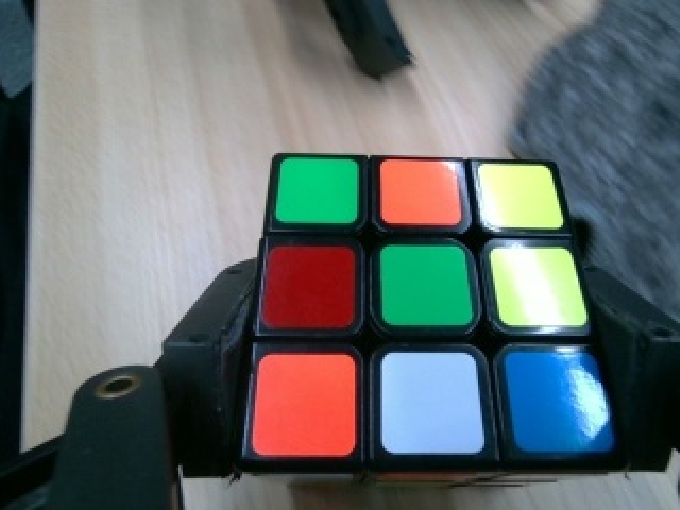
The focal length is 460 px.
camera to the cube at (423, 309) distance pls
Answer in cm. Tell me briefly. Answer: 8 cm, roughly.
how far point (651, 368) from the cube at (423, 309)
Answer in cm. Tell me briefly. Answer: My estimate is 4 cm.
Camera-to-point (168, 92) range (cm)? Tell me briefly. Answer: It's roughly 18 cm from the lens.
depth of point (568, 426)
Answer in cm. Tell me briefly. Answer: That's 7 cm.
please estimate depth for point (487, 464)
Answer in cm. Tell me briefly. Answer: I'd say 7 cm.
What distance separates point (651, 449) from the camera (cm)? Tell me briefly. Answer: That's 7 cm.
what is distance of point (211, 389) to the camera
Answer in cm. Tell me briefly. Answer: Around 7 cm.
